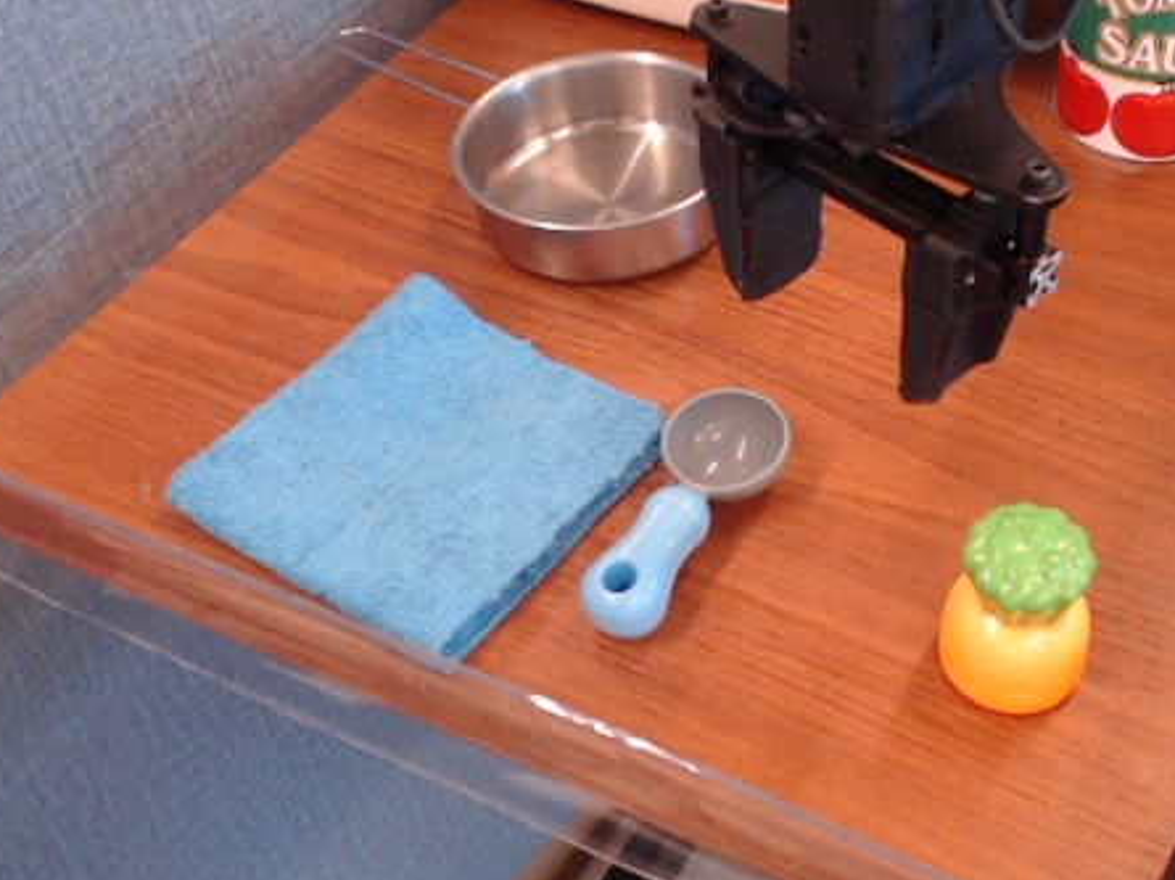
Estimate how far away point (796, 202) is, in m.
0.382
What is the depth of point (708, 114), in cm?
35.7
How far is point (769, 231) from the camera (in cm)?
38.0
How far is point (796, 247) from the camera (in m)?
0.392
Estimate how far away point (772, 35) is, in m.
0.350
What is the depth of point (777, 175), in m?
0.372
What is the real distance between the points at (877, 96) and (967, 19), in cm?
2.6
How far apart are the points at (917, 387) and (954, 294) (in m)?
0.035
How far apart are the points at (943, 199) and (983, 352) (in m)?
0.044
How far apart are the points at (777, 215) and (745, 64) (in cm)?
4.4
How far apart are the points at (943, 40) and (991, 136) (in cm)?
2.1
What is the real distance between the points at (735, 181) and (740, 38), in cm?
3.2
